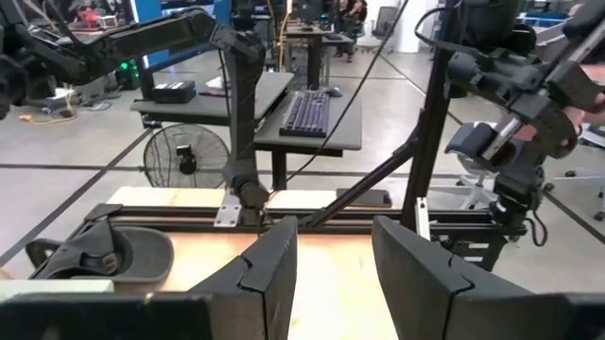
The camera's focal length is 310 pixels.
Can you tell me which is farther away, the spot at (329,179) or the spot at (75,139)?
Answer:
the spot at (75,139)
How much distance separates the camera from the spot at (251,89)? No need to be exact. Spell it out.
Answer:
fifty-seven centimetres
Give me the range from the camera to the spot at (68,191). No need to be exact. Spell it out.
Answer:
two hundred thirty-four centimetres
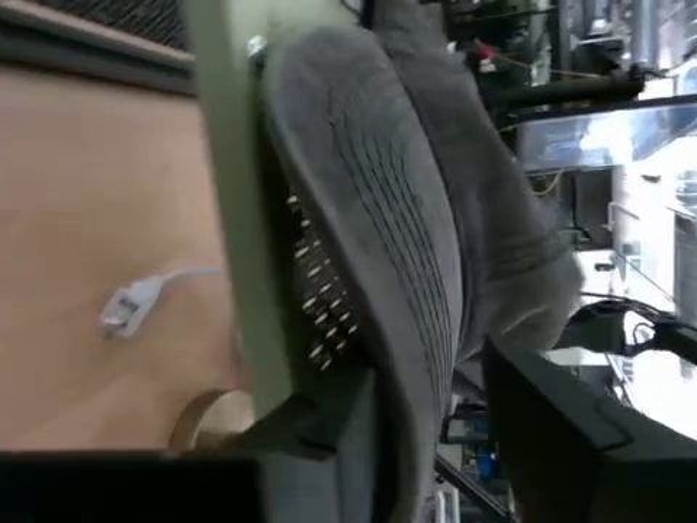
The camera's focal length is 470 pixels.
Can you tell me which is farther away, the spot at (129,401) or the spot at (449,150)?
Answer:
the spot at (129,401)
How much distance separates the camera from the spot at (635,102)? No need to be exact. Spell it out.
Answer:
ninety-four centimetres
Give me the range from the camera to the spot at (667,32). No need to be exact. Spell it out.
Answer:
four hundred nine centimetres
